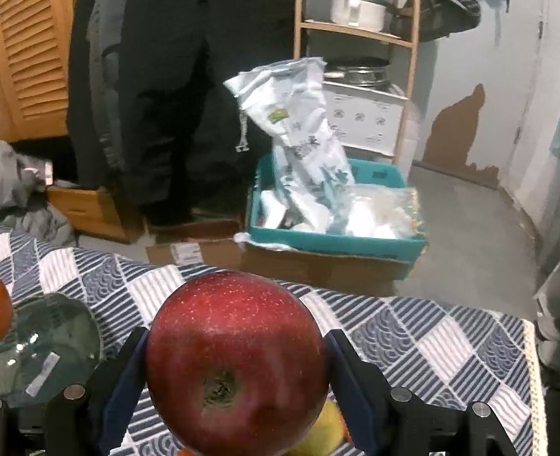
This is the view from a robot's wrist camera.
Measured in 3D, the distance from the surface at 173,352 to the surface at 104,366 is 2.3cm.
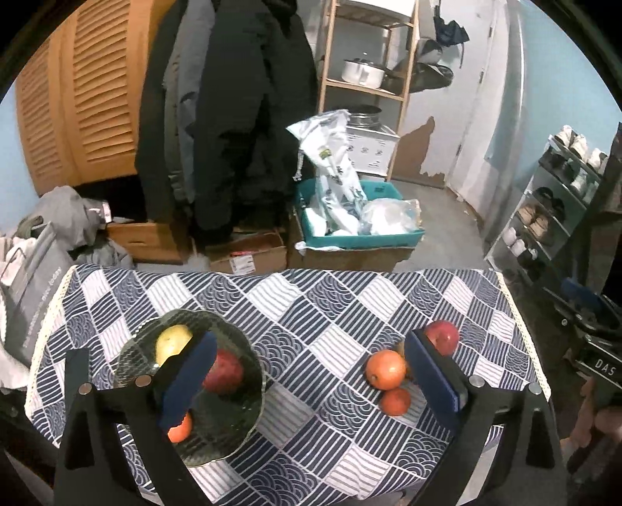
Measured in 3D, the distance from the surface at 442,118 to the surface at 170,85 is 174.7cm.
